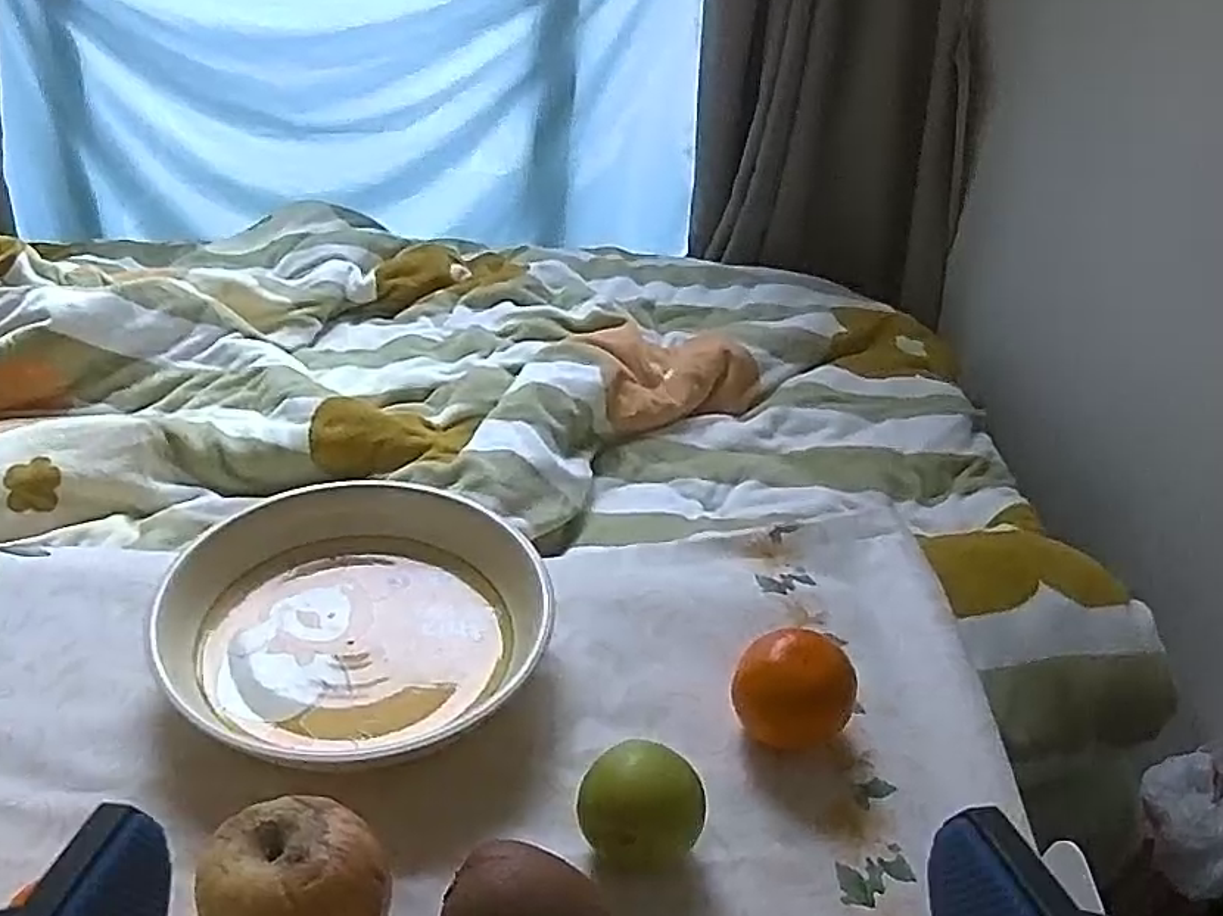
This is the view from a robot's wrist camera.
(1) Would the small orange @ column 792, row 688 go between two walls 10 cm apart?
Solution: Yes
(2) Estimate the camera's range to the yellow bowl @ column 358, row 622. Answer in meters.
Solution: Around 0.460 m
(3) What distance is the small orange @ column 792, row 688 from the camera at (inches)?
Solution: Around 15.3 in
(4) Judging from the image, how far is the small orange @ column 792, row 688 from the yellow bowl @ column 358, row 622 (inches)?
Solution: Around 8.6 in
